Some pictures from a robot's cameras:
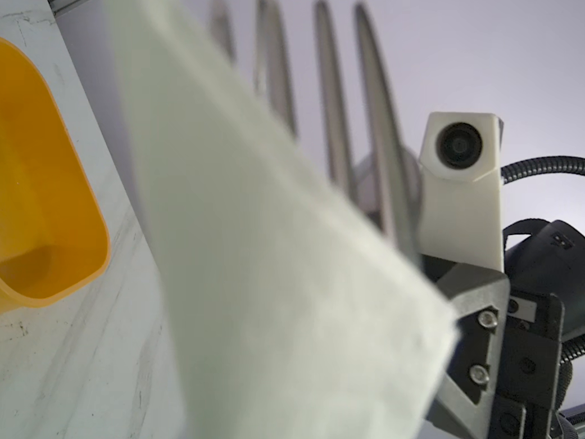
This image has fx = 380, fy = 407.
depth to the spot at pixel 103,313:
48 centimeters
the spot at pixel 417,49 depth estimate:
64 centimeters
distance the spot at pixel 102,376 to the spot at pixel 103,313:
7 centimeters
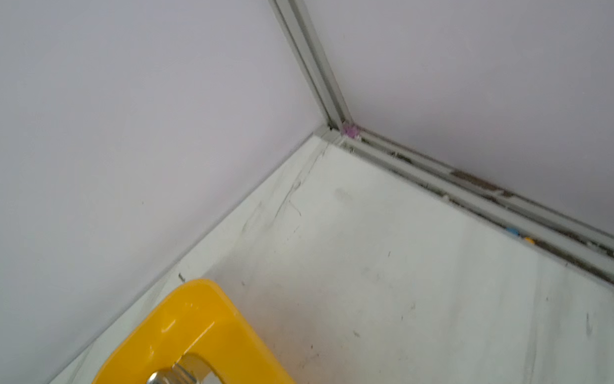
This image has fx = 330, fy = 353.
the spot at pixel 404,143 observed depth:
44 centimeters
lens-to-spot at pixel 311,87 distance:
53 centimeters
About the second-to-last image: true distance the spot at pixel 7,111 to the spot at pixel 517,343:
50 centimeters
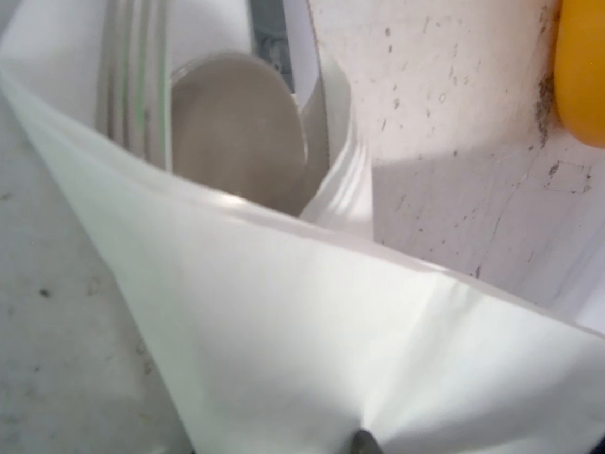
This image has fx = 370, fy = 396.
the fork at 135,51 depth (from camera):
6 centimeters
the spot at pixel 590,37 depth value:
13 centimeters
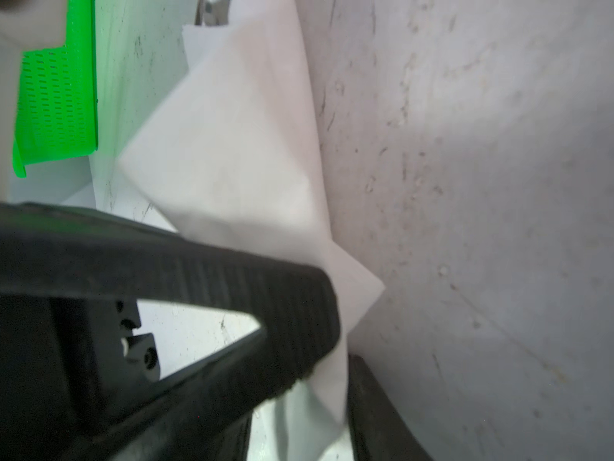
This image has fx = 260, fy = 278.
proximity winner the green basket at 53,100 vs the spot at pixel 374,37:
The spot at pixel 374,37
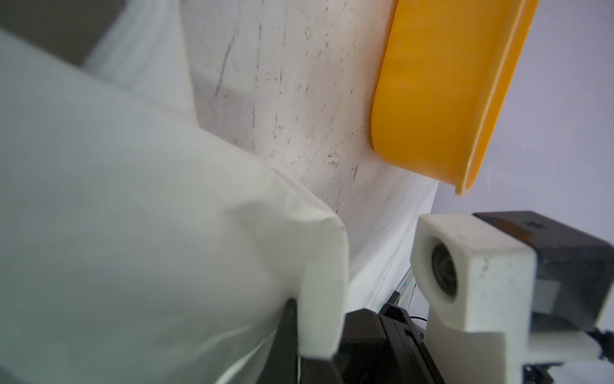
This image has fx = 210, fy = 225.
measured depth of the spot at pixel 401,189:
27 centimeters
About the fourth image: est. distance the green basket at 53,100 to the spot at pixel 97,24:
11 centimeters
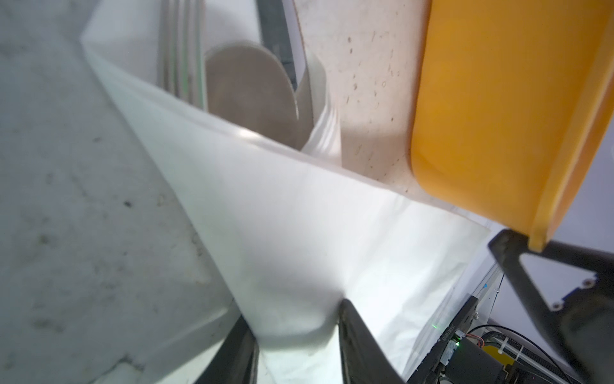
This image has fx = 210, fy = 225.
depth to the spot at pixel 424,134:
12 centimeters
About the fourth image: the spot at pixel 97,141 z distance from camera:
40 centimeters
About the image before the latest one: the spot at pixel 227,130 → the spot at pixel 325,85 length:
6 centimeters
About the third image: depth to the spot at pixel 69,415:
7 centimeters
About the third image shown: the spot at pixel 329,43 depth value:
9 centimeters
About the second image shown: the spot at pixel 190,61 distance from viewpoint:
43 centimeters
